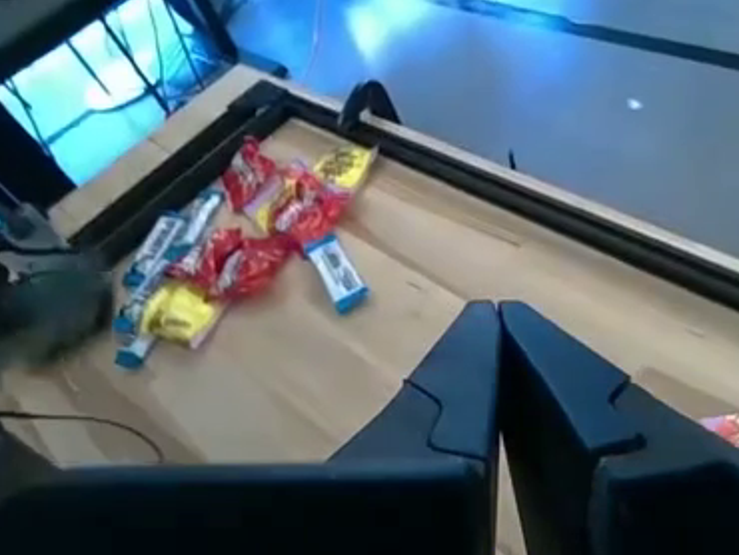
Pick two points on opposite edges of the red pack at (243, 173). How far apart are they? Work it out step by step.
Real span ~ 5.5 cm
Edges: (226, 190), (262, 156)
Span in pixels = sqrt((262 - 226)**2 + (190 - 156)**2) = 50 px
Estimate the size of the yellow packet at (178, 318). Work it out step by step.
Real span ~ 5.2 cm
Edges: (168, 340), (194, 289)
Span in pixels = sqrt((194 - 168)**2 + (340 - 289)**2) = 57 px
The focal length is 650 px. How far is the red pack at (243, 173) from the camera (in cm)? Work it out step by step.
Depth = focal length * real span / span in pixels = 650 * 5.5 / 50 = 71.5 cm
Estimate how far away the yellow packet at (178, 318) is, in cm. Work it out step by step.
Depth = focal length * real span / span in pixels = 650 * 5.2 / 57 = 59.3 cm
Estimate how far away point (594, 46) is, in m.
2.248
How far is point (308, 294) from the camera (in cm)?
59.4
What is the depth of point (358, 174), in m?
0.676
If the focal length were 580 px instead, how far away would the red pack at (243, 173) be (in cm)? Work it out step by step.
Depth = focal length * real span / span in pixels = 580 * 5.5 / 50 = 63.8 cm
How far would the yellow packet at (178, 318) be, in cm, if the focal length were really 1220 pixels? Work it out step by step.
Depth = focal length * real span / span in pixels = 1220 * 5.2 / 57 = 111.3 cm
